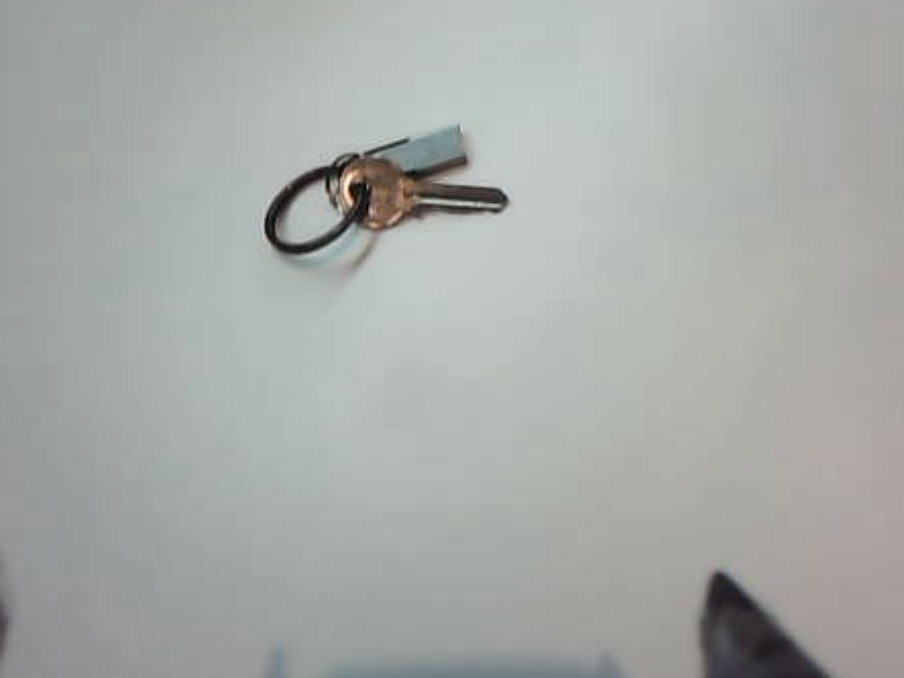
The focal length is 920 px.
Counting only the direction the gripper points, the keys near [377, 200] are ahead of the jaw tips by 19.7 centimeters.
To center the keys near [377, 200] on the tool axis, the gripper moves 1.0 centimeters left and 5.3 centimeters down.
